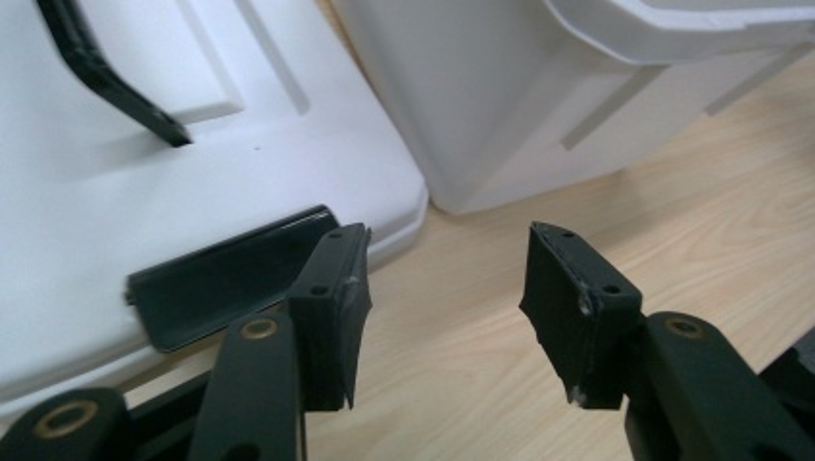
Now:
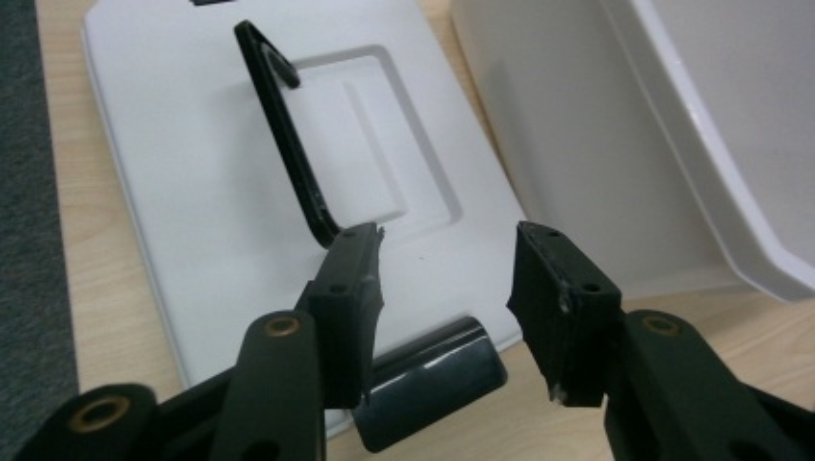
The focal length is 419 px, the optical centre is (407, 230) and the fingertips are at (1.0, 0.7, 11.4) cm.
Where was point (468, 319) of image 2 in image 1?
[315, 208]
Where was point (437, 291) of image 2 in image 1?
[277, 182]
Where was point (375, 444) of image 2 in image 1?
[166, 340]
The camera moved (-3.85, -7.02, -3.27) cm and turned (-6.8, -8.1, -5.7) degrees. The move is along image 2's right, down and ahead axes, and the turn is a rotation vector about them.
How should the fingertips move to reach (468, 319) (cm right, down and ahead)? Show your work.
Match in image 1: (315, 208)
Lens distortion: small
With the camera's turn undone = (315, 208) rotated by (6.8, 8.1, 5.7) degrees = (380, 152)
Disparity in y = 152 - 319 = -167 px
Pixels from centre = 152 - 230 = -78 px
Depth = (focal length * move down - pixels from centre * move ahead) / disparity = (419 * (-7.02) - (-78) * (-3.27)) / (-167) = (-2941.38 - 255.06) / (-167) = -3196.44 / (-167) = 19.1 cm
Right of the camera = (x - centre x) * depth / focal length = (468 - 407) * 19.1 / 419 = 2.8 cm
Down from the camera = (y - centre y) * depth / focal length = (319 - 230) * 19.1 / 419 = 4.1 cm
Offset = (right, down, depth) - fingertips = (2.8, 4.1, 19.1) - (1.0, 0.7, 11.4) = (1.8, 3.4, 7.7) cm
Between the fingers? no
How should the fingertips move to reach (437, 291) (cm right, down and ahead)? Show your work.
Match in image 1: (277, 182)
Lens distortion: small
With the camera's turn undone = (277, 182) rotated by (6.8, 8.1, 5.7) degrees = (345, 123)
Disparity in y = 123 - 291 = -168 px
Pixels from centre = 123 - 230 = -107 px
Depth = (focal length * move down - pixels from centre * move ahead) / disparity = (419 * (-7.02) - (-107) * (-3.27)) / (-168) = (-2941.38 - 349.89) / (-168) = -3291.27 / (-168) = 19.6 cm
Right of the camera = (x - centre x) * depth / focal length = (437 - 407) * 19.6 / 419 = 1.4 cm
Down from the camera = (y - centre y) * depth / focal length = (291 - 230) * 19.6 / 419 = 2.9 cm
Offset = (right, down, depth) - fingertips = (1.4, 2.9, 19.6) - (1.0, 0.7, 11.4) = (0.4, 2.2, 8.2) cm
Between the fingers? no
